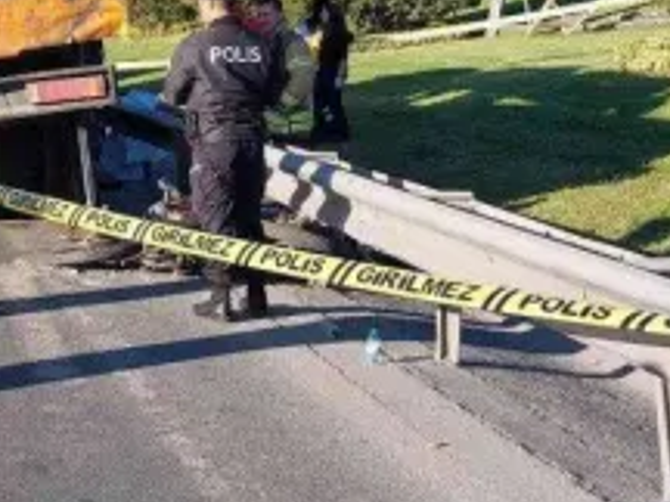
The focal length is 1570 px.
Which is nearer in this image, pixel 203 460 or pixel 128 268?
pixel 203 460

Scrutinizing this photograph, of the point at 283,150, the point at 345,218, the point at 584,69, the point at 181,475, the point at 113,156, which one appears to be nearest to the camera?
the point at 181,475

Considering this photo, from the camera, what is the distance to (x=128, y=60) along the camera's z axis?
35.7 m

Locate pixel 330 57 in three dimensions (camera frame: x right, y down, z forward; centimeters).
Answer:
(-5, -186, 1521)

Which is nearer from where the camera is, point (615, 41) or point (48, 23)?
point (48, 23)

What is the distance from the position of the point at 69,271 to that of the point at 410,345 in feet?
8.78

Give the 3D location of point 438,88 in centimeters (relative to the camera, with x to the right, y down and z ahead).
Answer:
(124, -199, 1953)

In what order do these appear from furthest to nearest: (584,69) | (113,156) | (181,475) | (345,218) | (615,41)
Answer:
(615,41) > (584,69) > (113,156) > (345,218) > (181,475)

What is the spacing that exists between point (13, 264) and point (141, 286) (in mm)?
1107

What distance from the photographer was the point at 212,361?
23.2ft

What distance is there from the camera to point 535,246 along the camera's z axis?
643cm

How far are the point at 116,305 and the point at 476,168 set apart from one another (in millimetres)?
5831

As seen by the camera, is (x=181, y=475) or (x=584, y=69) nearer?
(x=181, y=475)

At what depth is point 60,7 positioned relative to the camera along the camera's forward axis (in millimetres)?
10087

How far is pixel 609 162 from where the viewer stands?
1276 cm

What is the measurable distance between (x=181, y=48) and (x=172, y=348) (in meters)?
1.60

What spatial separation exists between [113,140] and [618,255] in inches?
353

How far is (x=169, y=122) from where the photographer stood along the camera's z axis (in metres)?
12.4

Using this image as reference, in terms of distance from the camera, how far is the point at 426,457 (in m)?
5.65

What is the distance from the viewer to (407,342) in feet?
24.7

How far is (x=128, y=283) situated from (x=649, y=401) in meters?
3.33

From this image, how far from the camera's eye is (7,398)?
6291 mm

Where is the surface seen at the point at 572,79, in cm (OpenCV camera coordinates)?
(258, -192, 1802)
